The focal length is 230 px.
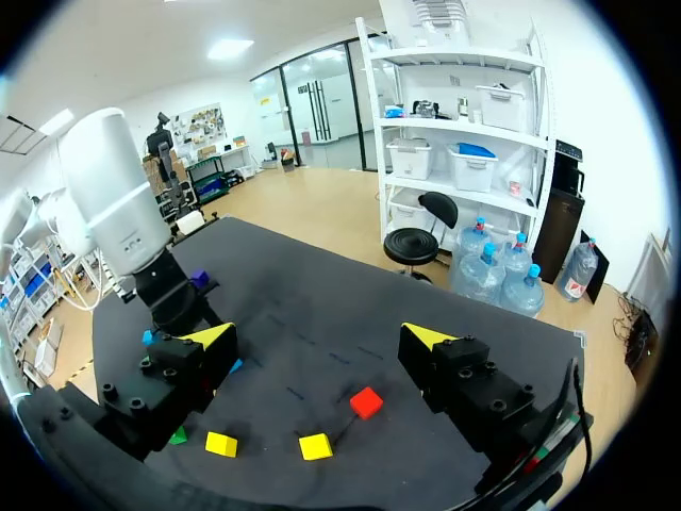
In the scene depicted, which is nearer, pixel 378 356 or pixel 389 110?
pixel 378 356

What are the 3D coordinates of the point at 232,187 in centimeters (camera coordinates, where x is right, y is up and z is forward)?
(-171.1, 110.3, 378.0)

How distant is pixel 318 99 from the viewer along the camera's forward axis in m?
3.09

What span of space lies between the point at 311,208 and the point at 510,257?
2.06 m

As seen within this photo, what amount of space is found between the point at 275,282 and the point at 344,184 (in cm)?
272.3

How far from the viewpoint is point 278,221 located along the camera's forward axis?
2.36 metres

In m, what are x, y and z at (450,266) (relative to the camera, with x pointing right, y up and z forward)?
(0.758, -0.114, 1.217)

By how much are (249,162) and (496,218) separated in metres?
4.32

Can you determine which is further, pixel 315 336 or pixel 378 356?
pixel 315 336

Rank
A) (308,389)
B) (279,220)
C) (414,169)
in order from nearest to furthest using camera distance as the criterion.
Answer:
(308,389)
(414,169)
(279,220)

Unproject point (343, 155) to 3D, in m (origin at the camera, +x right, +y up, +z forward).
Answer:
(0.281, 1.501, 3.451)

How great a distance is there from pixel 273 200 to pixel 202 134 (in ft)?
7.21

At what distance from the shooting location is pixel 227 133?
3666 mm

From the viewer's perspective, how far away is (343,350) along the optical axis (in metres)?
0.32

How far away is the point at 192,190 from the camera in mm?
2782

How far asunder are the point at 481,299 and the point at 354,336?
0.85 m

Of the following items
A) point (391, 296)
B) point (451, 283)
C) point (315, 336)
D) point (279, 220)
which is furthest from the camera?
point (279, 220)

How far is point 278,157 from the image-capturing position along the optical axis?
13.769ft

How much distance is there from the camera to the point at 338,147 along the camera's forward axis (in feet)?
11.22

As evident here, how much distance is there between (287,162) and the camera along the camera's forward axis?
13.043ft

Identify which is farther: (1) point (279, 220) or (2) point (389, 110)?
(1) point (279, 220)

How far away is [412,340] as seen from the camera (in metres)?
0.09

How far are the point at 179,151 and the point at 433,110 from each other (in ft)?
12.92
